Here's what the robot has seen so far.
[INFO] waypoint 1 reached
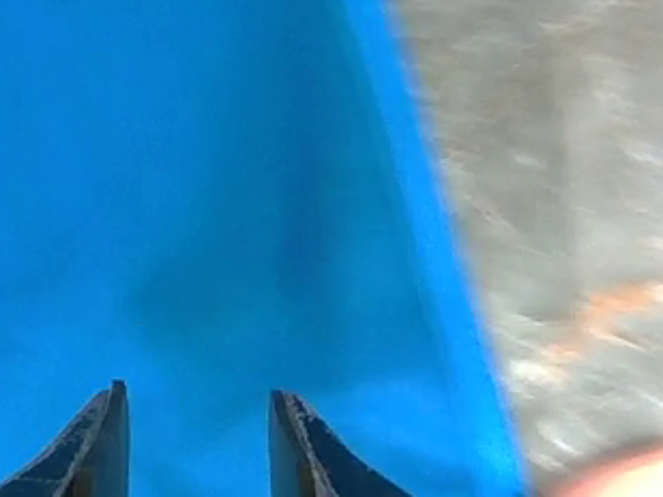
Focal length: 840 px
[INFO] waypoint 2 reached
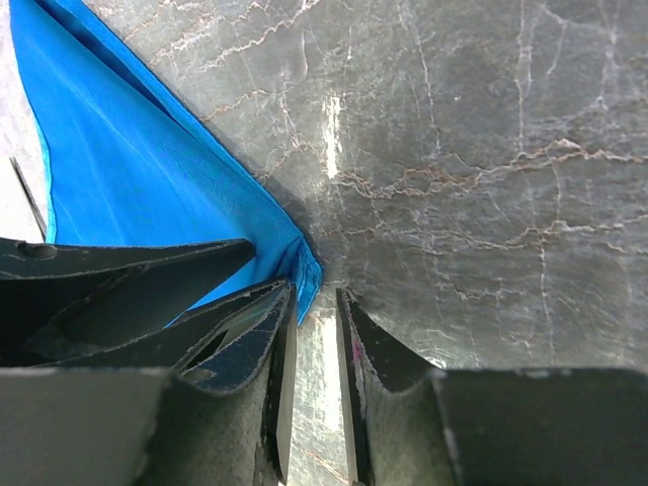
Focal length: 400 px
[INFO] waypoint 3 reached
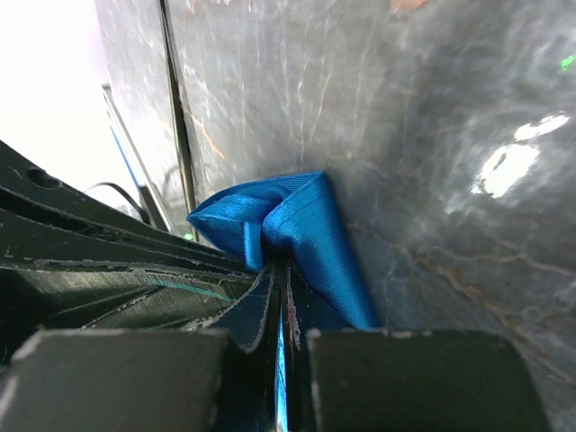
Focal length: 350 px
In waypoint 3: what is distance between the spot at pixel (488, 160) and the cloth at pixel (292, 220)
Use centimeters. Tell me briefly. Just about 5.9 centimeters.
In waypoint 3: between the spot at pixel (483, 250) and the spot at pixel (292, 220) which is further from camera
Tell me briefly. The spot at pixel (292, 220) is further away.
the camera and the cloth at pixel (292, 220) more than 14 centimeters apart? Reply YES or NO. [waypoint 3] NO
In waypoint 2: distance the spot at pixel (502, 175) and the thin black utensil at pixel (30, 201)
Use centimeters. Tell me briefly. approx 45.4 centimeters
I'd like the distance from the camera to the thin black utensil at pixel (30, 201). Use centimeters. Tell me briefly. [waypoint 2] About 39.8 centimeters.
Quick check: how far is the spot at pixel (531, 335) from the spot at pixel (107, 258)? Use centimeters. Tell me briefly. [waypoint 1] Roughly 8.4 centimeters.
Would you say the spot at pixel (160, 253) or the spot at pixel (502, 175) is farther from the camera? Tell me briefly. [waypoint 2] I'd go with the spot at pixel (160, 253).
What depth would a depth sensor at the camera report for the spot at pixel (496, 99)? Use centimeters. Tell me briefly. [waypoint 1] The depth is 15.6 centimeters.
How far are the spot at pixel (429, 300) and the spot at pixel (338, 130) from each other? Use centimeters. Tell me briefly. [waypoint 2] My estimate is 6.3 centimeters.
